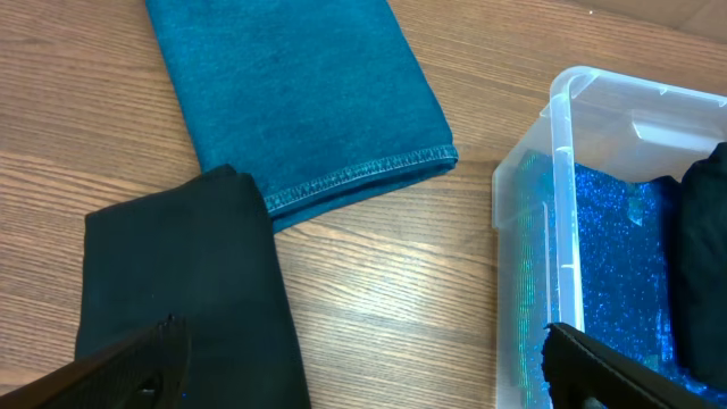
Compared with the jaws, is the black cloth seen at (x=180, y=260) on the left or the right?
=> Left for the black cloth seen at (x=180, y=260).
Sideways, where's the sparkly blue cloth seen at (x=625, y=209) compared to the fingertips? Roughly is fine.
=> For the sparkly blue cloth seen at (x=625, y=209): 23 centimeters right.
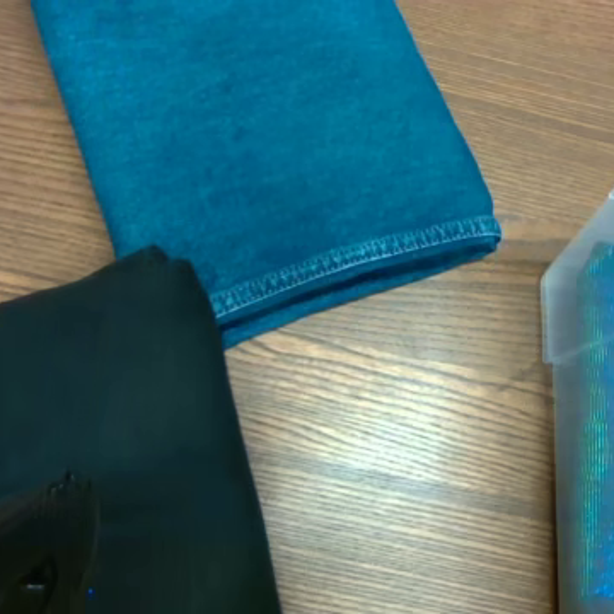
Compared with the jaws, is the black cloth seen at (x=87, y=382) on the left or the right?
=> Left for the black cloth seen at (x=87, y=382).
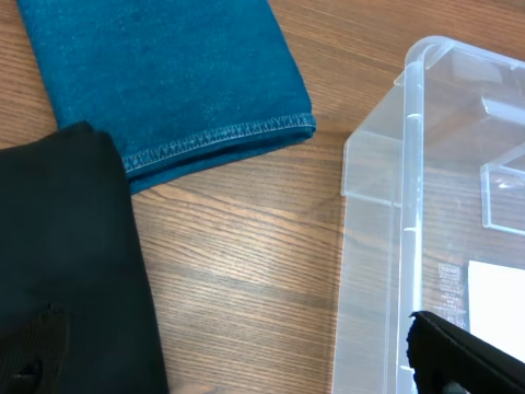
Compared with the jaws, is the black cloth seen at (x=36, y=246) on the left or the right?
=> Left for the black cloth seen at (x=36, y=246).
